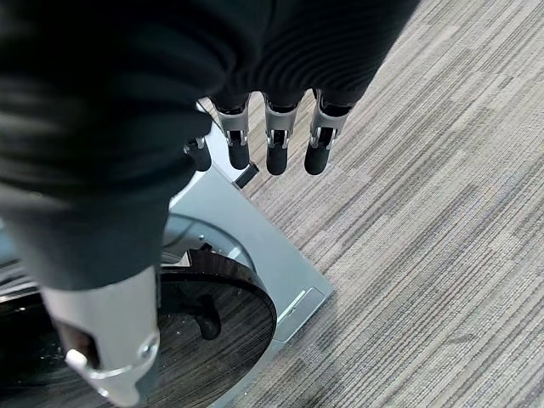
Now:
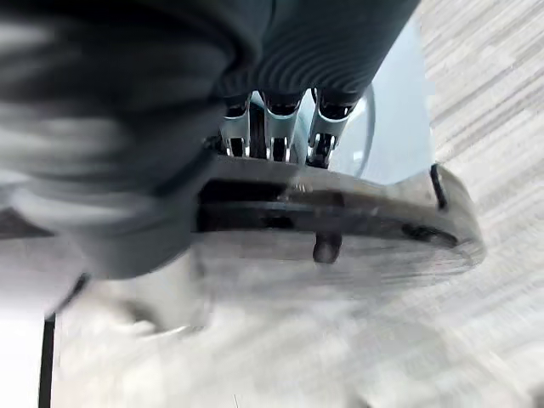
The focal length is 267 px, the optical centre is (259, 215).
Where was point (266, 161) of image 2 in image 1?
moved
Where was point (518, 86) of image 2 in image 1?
[376, 196]
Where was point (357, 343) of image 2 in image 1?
out of view
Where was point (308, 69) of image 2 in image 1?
on the gripper
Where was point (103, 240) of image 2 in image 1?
on the gripper
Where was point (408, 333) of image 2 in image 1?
out of view
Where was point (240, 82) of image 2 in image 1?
on the gripper
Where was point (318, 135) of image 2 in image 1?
on the gripper
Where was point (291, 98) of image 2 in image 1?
on the gripper
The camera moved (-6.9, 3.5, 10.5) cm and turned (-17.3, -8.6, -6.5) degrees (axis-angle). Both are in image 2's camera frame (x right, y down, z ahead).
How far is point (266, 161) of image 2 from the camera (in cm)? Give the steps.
Match in image 1: it moved, so can't triangulate
Depth ~ 9.9 cm
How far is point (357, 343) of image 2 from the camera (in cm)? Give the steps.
Match in image 1: out of view, so can't triangulate
Depth ~ 52.3 cm
